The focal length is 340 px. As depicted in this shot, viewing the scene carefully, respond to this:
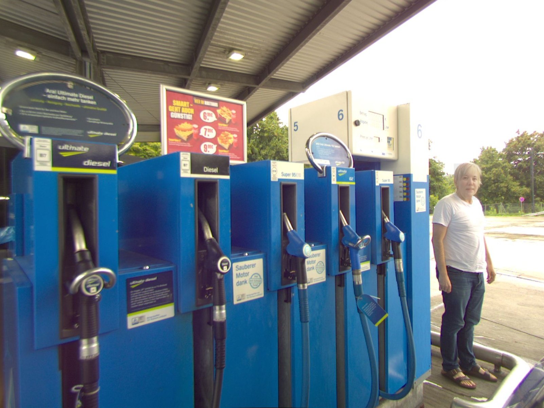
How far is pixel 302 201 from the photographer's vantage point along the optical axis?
1.79 metres

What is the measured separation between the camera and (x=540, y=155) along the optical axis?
4756 cm

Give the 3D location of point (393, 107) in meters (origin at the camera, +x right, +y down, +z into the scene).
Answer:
(0.72, -0.55, 2.01)

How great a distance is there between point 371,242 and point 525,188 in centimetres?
4765

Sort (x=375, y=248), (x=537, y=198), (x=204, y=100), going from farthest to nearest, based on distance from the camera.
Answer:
(x=537, y=198), (x=375, y=248), (x=204, y=100)

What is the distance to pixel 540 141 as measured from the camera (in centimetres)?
4766

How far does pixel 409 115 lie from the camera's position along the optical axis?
222 cm

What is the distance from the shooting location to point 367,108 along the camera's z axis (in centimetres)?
207

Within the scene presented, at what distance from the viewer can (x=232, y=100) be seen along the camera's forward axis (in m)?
1.43

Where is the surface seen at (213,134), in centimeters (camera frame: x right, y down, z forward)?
(-29, -33, 166)

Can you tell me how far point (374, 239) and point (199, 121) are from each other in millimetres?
12655

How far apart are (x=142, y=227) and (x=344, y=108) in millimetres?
1562

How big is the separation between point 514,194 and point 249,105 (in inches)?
2291

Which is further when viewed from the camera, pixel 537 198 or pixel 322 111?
pixel 537 198

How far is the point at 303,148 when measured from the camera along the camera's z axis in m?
1.87

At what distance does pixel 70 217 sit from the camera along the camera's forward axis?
153cm

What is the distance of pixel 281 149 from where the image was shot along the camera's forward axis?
1.58 meters

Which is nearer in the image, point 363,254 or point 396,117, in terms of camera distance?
point 396,117

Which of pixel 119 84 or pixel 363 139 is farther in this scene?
pixel 363 139

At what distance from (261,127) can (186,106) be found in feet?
1.16

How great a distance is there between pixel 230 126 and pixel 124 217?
108 cm

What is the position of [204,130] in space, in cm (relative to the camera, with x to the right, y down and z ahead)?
(-28, -30, 141)

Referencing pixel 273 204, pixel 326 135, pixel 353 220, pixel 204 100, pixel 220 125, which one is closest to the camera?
pixel 204 100
